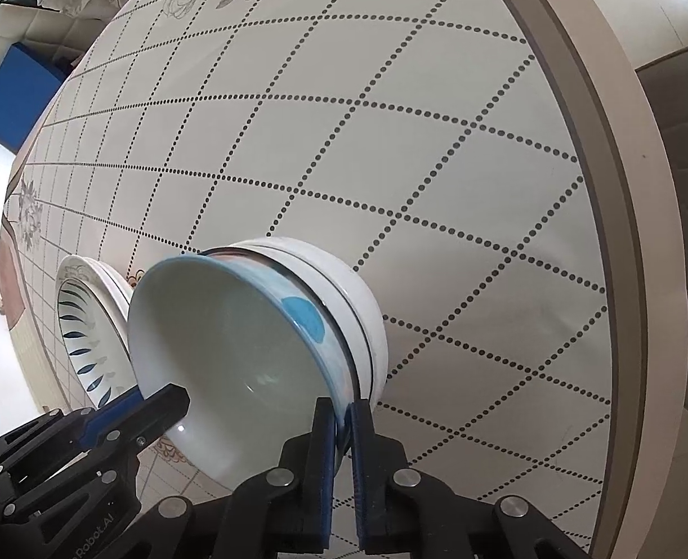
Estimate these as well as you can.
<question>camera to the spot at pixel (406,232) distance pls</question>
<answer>I'd say 17.7 cm.</answer>
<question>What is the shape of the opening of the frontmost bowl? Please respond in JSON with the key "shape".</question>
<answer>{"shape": "round"}</answer>
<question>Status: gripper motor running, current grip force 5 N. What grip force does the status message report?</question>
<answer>The reported grip force is 5 N.</answer>
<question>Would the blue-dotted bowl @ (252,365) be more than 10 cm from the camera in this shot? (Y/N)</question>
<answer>Y</answer>
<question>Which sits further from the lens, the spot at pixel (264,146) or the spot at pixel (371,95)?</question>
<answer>The spot at pixel (264,146) lies farther out.</answer>
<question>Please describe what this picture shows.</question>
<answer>The picture shows a black robotic gripper at a stack of bowls tipped on its side, with further patterned dishware to the left, on a table covered with a light cloth bearing a dotted grid pattern.</answer>
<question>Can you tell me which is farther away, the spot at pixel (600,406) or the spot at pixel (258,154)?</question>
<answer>The farther one is the spot at pixel (258,154).</answer>
